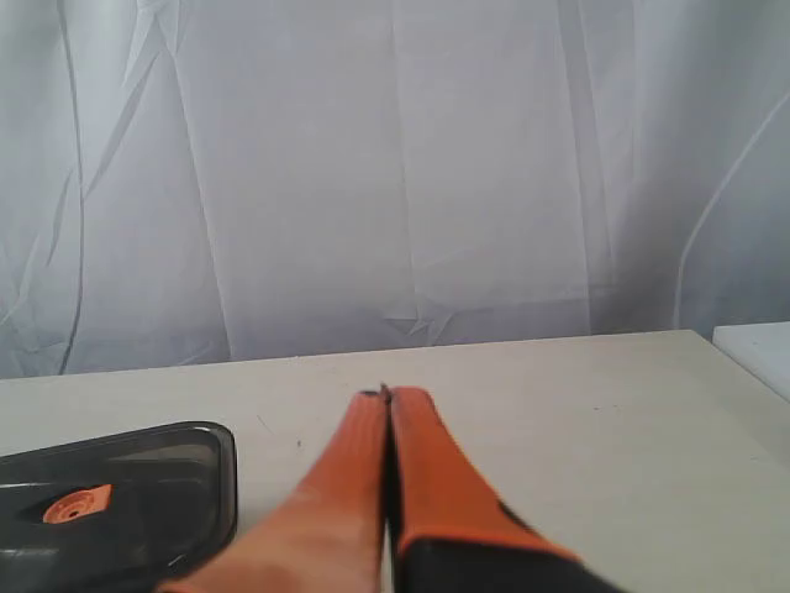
Query: You're trying to reach the lid at pixel 117,500. Move left or right?
(a) left
(b) right
Result: a
Query: Tell me how much farther the gripper must advance to line up with the lid at pixel 117,500.
(a) 21 centimetres
(b) 35 centimetres
(c) 60 centimetres
Result: a
